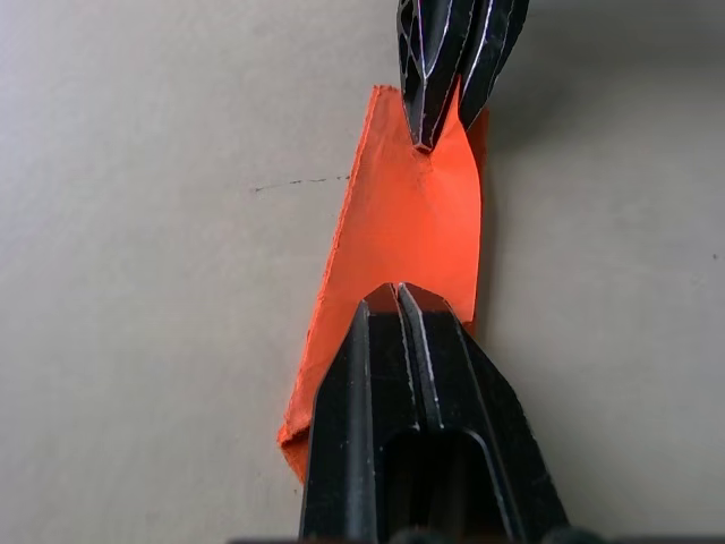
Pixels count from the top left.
(1) How far is the surface at (156, 320) located from the surface at (617, 176)?
Solution: 131 mm
(2) I'd like the distance from the camera to the surface at (557, 180).
Solution: 127 mm
(3) Based on this photo, what's the distance between the surface at (557, 180) and the surface at (52, 509)?
Solution: 142 mm
(4) Is the surface at (156, 255) nearer to the point the photo was taken from than the surface at (365, 62)? (Y/N)
Solution: Y
(5) From the camera, how far is the surface at (156, 320)?
Solution: 104 mm
(6) How far is the surface at (617, 176) from me, looking through this camera?
Solution: 128 mm
(7) How far away from the viewer does the surface at (52, 509) sit?
Solution: 84 mm
